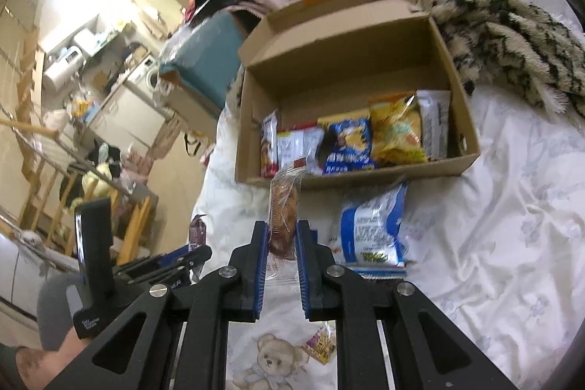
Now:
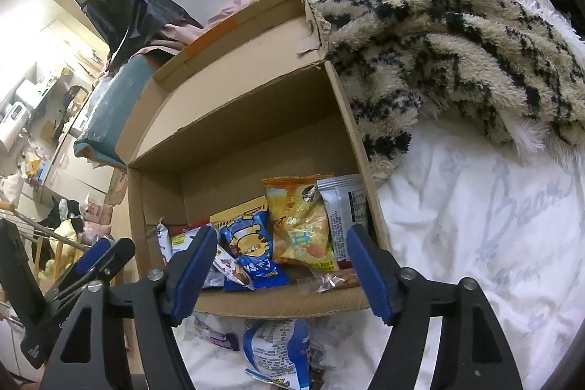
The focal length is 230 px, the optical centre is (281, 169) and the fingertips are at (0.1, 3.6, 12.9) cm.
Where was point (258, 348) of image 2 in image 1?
[363, 217]
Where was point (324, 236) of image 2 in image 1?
[419, 132]
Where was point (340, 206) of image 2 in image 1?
[432, 110]
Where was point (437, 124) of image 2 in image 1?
[491, 86]
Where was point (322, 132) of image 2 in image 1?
[412, 74]
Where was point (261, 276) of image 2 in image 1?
[360, 167]
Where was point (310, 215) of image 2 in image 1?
[409, 116]
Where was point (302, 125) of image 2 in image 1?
[398, 67]
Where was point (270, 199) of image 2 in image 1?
[373, 110]
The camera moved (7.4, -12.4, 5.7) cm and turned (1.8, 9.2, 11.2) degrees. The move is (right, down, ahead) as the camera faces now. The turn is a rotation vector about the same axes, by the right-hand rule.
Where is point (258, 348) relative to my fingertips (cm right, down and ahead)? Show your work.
Same point in image 1: (363, 217)
Lens distortion: too large to triangulate
Depth ≈ 16.3 cm
Right of the camera ≈ -2.1 cm
Down from the camera ≈ 16.4 cm
From the fingertips = (right, down, depth) − fingertips = (-2.1, 16.4, 16.3) − (0.1, 3.6, 12.9) = (-2.2, 12.8, 3.4) cm
Between the fingers? no
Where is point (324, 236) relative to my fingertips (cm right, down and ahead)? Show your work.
Same point in image 1: (419, 132)
Lens distortion: too large to triangulate
Depth ≈ 19.5 cm
Right of the camera ≈ 3.8 cm
Down from the camera ≈ 5.9 cm
From the fingertips = (right, down, depth) − fingertips = (3.8, 5.9, 19.5) − (0.1, 3.6, 12.9) = (3.7, 2.3, 6.6) cm
Between the fingers? no
